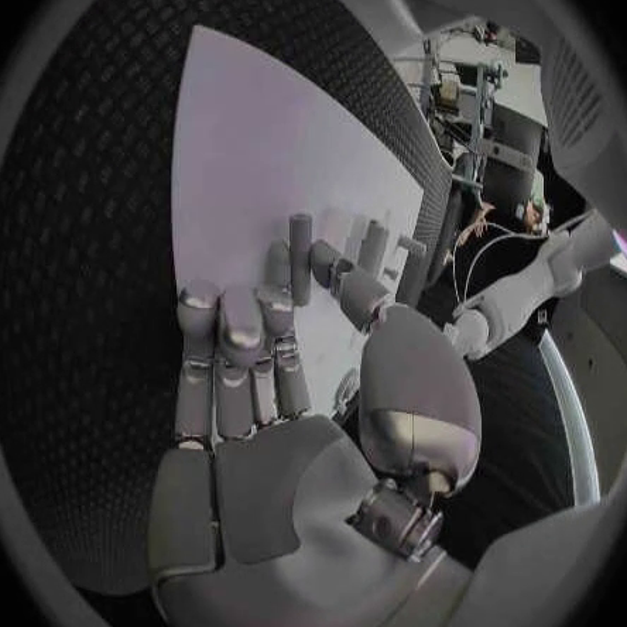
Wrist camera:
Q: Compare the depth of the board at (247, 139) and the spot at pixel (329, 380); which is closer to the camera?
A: The board at (247, 139).
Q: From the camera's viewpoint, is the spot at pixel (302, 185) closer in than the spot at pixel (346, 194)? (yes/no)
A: Yes.
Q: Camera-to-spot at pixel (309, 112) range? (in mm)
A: 97 mm.
